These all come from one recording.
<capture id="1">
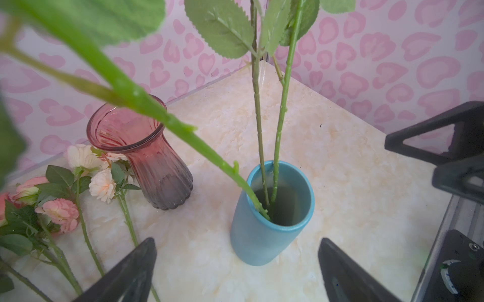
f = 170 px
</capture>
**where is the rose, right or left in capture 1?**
left

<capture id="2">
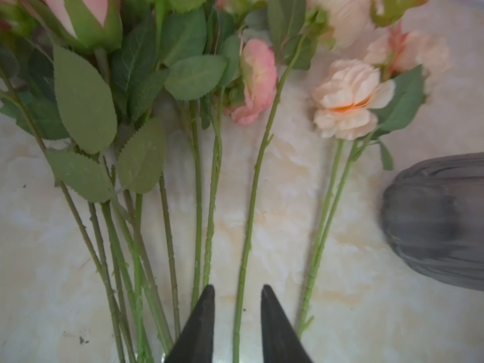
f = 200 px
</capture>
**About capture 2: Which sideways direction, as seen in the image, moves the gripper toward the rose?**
right

